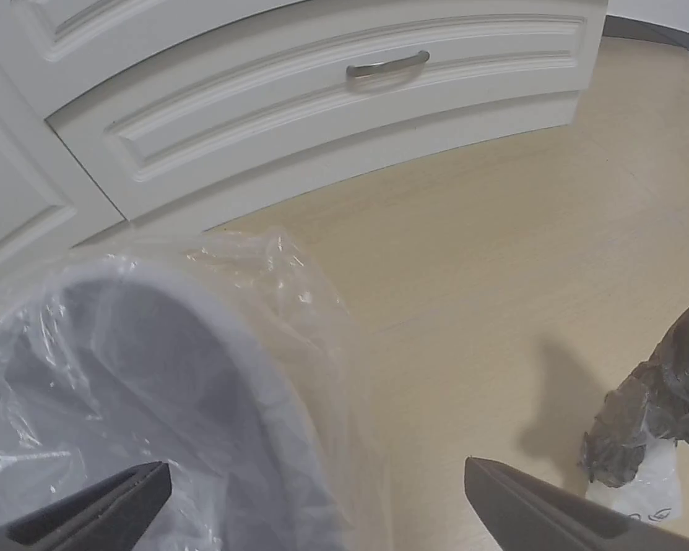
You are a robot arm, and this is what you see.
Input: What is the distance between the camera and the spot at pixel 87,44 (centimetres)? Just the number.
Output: 21.9
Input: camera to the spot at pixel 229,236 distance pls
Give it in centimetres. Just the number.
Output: 46.1
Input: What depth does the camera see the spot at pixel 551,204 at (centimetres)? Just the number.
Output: 42.6
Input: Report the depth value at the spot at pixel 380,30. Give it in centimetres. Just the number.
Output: 33.0
